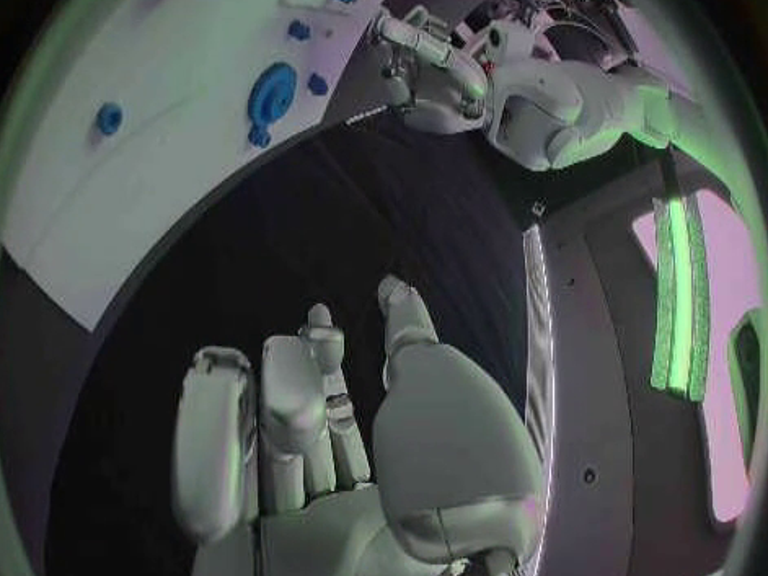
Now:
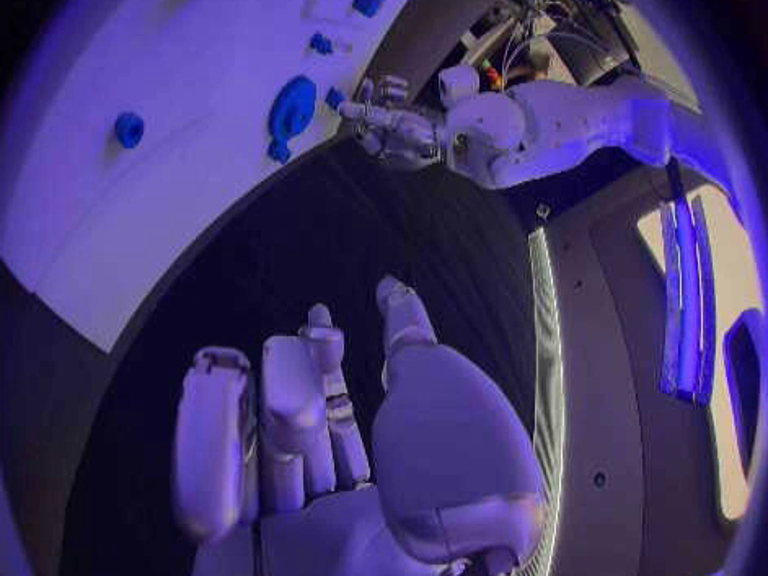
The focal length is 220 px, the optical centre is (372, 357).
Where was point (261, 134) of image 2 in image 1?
[241, 119]
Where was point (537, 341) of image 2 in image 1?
[529, 340]
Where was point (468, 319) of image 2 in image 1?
[460, 313]
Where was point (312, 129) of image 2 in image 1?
[294, 115]
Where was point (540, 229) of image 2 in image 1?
[535, 227]
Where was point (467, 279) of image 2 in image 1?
[459, 274]
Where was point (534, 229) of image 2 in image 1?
[528, 226]
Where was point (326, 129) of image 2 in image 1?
[310, 116]
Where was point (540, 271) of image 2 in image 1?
[533, 269]
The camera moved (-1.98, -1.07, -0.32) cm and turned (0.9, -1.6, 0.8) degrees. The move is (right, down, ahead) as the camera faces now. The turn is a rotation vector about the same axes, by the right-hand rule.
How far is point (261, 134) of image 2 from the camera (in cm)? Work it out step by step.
Match in image 1: (241, 119)
Lens distortion: too large to triangulate
Depth ≈ 15.1 cm
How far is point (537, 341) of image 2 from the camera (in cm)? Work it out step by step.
Match in image 1: (529, 340)
Lens distortion: too large to triangulate
Depth ≈ 182.9 cm
